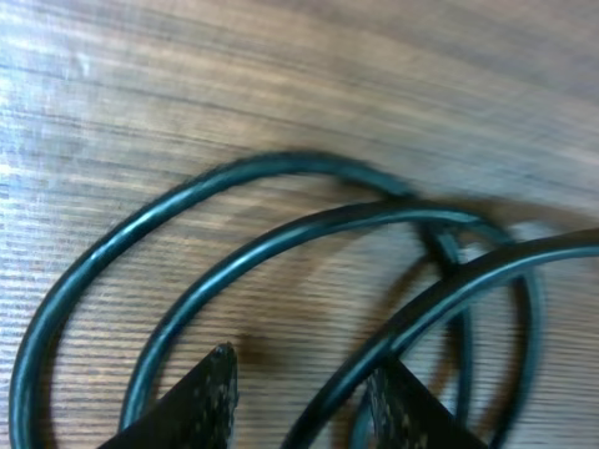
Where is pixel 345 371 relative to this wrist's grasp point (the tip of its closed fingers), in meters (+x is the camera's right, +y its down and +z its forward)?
(0.009, 0.001, 0.000)

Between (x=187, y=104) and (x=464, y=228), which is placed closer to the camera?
(x=187, y=104)

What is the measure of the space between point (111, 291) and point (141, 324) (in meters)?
0.011

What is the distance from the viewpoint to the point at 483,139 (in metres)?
0.108

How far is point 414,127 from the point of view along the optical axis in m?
0.103

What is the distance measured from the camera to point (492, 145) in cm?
10.9

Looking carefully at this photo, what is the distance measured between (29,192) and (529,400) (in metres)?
0.156

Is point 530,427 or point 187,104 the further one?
point 530,427

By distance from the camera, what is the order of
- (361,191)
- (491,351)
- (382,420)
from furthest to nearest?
(491,351) > (361,191) > (382,420)

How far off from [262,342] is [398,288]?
4.0cm

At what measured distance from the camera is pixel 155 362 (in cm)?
9.9

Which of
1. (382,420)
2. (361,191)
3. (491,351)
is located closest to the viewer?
(382,420)

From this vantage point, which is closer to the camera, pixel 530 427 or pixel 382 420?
pixel 382 420

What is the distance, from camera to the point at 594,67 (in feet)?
0.364

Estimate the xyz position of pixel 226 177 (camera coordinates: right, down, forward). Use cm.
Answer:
(-1.7, -1.1, 9.4)

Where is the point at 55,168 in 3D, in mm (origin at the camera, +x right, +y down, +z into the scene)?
(-52, -12, 88)

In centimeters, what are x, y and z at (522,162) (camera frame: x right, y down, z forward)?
(6.3, -1.7, 11.2)

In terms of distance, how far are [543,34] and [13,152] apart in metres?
0.132

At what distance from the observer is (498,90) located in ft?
0.348

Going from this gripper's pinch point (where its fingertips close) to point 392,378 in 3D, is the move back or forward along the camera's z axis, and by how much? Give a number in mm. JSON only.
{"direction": "back", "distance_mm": 19}

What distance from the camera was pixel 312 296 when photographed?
10.7cm

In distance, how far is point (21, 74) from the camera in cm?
8.3

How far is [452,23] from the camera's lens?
0.327 feet

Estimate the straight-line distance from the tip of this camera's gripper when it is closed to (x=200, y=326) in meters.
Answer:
0.028

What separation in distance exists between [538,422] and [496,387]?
25 millimetres

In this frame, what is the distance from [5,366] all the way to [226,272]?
0.055 metres

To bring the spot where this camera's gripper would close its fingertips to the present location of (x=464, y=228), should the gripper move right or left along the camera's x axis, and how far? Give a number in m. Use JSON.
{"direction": "right", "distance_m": 0.044}
